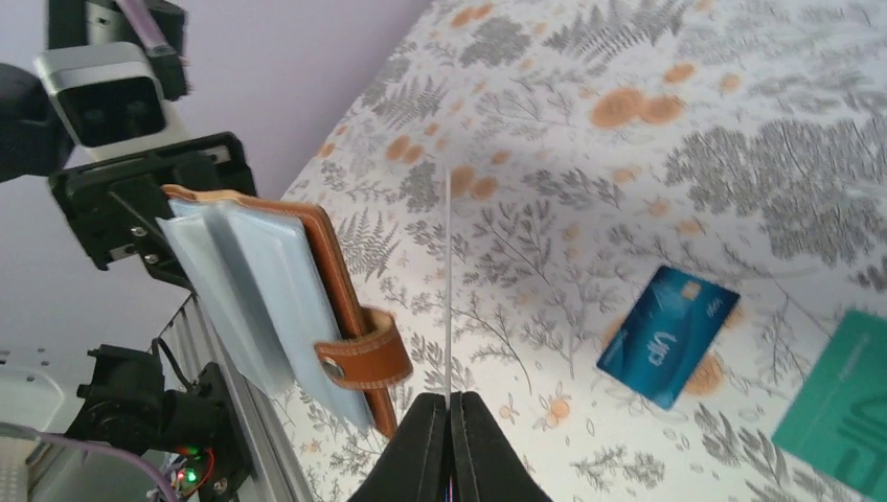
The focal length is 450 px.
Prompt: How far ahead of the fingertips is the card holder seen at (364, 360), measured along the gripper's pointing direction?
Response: 5.1 cm.

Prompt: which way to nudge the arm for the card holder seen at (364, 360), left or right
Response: Left.

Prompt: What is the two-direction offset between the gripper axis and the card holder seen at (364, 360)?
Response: 3.1 cm left, 2.7 cm down.

